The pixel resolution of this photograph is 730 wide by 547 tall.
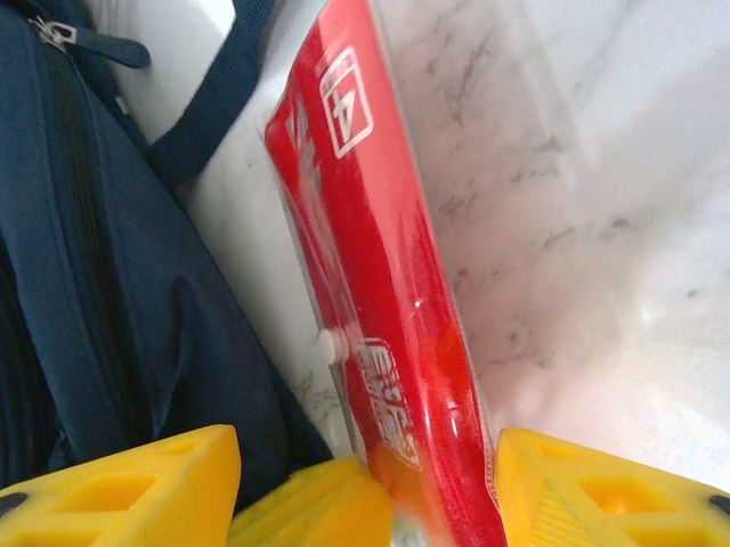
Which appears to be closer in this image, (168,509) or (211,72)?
(168,509)

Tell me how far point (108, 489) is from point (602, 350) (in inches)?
4.14

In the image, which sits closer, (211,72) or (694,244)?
(694,244)

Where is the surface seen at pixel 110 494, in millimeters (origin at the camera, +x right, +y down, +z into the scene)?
(-41, 35, 72)

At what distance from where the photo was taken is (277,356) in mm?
199

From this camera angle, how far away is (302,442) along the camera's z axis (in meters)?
0.186

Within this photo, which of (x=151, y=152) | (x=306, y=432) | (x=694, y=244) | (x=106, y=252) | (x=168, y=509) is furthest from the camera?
(x=151, y=152)

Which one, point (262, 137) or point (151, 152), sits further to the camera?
point (151, 152)

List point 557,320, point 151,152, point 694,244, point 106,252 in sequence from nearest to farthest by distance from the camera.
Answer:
point 694,244 < point 557,320 < point 106,252 < point 151,152

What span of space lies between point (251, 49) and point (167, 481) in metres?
0.150

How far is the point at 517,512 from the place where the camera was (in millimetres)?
81

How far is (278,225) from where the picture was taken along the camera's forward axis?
0.585 ft

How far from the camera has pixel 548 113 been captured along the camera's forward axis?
103 mm

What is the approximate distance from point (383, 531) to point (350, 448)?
44 mm

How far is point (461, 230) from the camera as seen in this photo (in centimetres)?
12.5

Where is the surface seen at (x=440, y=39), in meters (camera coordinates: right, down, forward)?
(0.020, -0.062, 0.117)

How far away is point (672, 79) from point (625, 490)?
0.077 m

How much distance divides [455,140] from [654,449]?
0.089 metres

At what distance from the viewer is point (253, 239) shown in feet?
0.629

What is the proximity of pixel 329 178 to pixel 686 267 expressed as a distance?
78mm

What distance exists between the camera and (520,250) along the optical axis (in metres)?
0.115

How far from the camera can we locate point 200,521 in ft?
0.250

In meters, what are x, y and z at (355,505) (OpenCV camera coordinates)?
(-0.003, 0.071, 0.139)
